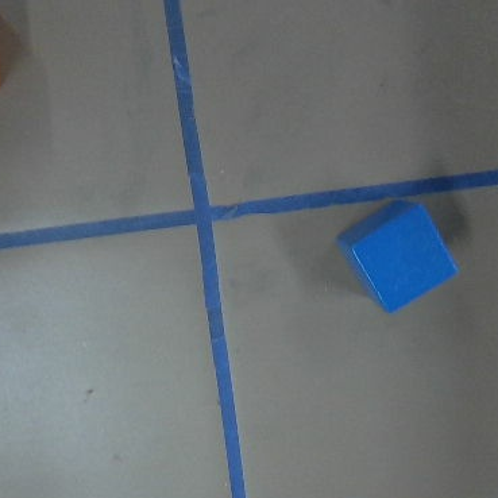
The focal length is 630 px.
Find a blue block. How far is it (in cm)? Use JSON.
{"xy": [397, 253], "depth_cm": 37.3}
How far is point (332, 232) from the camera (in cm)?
41.8
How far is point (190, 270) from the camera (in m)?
0.42
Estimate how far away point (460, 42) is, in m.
0.39
